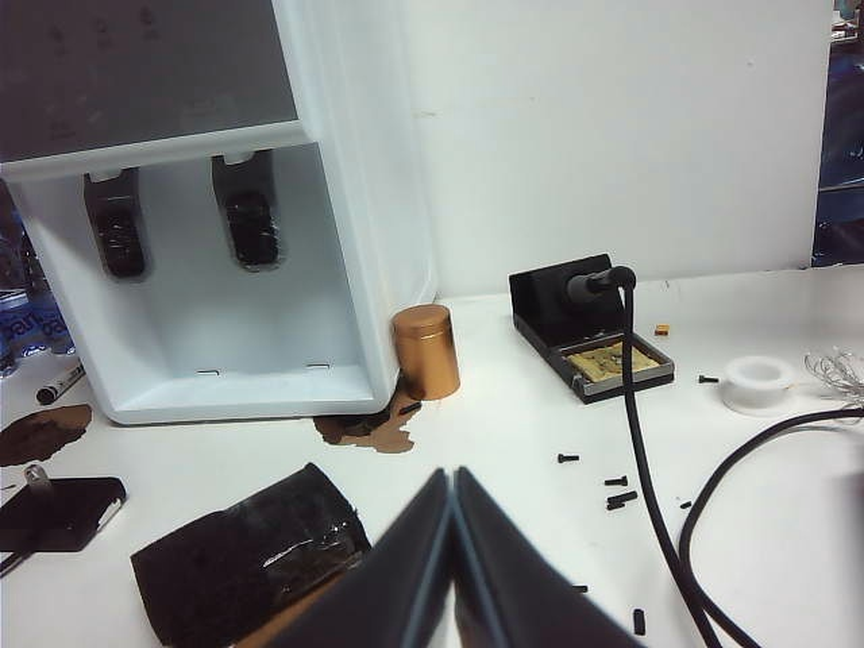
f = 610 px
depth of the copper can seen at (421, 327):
44.9 centimetres
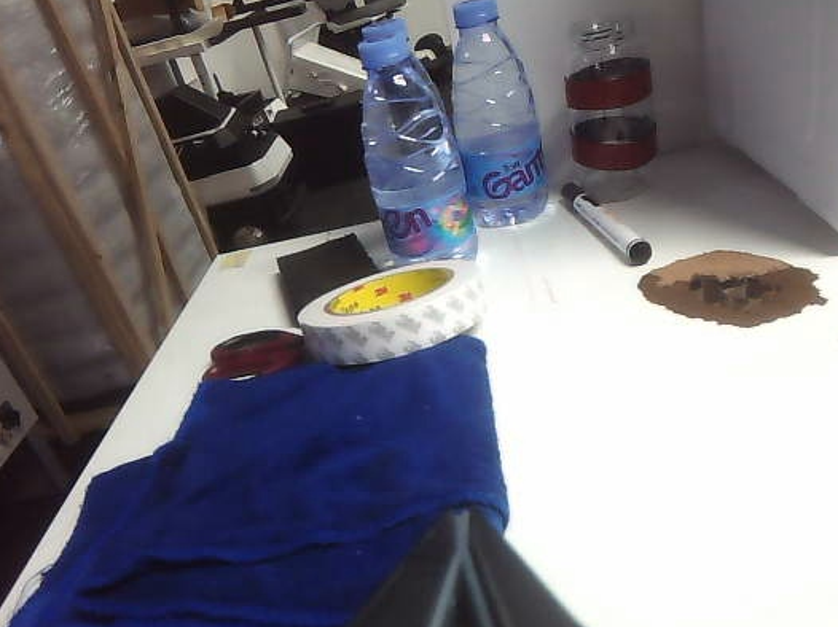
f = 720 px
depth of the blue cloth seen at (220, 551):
29.7 centimetres
